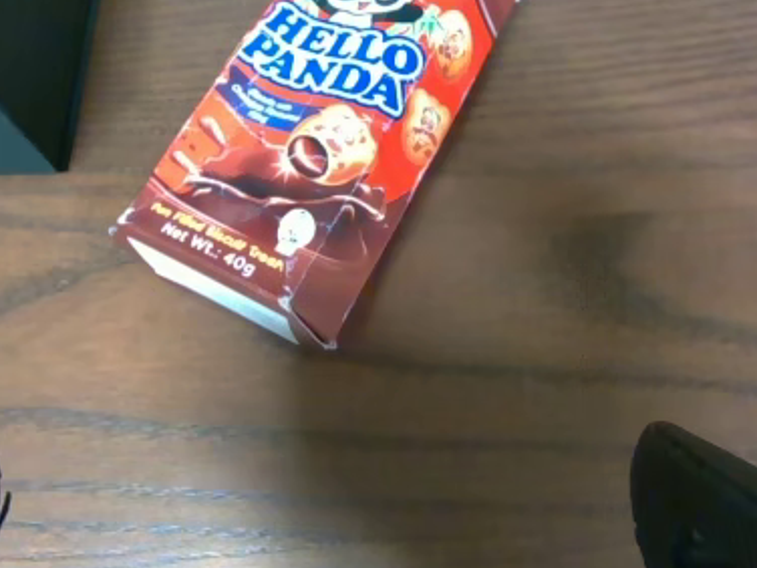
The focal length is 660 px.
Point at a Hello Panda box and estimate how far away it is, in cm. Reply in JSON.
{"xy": [262, 216], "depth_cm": 17.8}
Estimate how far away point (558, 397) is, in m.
0.20
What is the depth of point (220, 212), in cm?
18.0
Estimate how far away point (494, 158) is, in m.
0.23
